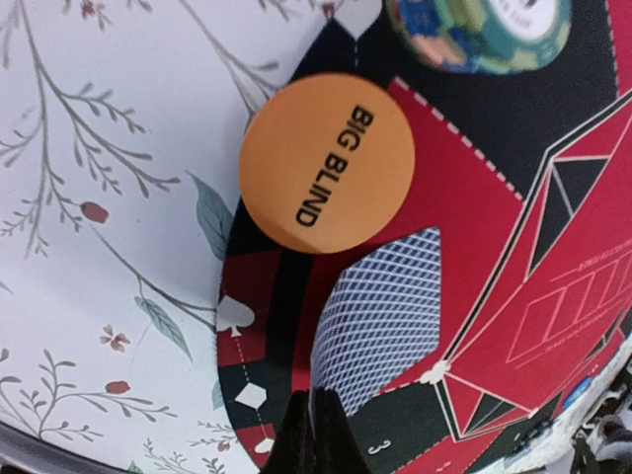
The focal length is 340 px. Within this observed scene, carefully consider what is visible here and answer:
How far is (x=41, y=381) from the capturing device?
9.4 centimetres

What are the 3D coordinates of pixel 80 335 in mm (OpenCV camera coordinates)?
(-78, 34, 91)

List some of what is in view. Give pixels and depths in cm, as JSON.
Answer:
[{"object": "blue-backed playing card", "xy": [380, 316], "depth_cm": 11.4}, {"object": "orange BIG BLIND button", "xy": [326, 164], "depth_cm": 8.6}]

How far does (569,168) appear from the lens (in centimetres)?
11.8

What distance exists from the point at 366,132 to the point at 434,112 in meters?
0.025

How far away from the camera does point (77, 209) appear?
0.076 metres

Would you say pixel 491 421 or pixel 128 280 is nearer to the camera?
pixel 128 280

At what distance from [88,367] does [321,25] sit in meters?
0.134

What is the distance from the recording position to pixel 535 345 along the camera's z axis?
17.3cm

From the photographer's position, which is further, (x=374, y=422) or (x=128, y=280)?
(x=374, y=422)

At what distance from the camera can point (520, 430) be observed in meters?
0.254

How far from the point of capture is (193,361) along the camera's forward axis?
0.107 meters

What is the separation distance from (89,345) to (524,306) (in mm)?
194

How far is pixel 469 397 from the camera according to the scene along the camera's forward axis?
17.3 centimetres

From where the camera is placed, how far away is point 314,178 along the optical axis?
0.285 feet

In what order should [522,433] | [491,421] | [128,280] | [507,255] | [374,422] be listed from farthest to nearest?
1. [522,433]
2. [491,421]
3. [374,422]
4. [507,255]
5. [128,280]

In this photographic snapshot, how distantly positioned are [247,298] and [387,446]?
0.144 metres

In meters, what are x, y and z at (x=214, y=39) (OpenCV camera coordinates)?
(-0.024, -0.046, 0.069)
